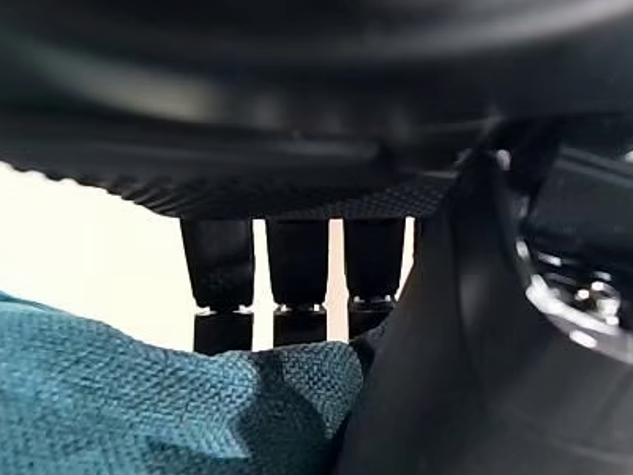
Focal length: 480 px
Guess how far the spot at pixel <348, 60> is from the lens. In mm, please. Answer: 53
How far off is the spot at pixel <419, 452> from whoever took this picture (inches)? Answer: 2.8
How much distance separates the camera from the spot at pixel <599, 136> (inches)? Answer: 2.4
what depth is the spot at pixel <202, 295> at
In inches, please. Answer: 5.9
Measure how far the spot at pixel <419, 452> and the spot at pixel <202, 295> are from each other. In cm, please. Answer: 9.5
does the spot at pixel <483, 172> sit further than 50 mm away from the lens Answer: yes
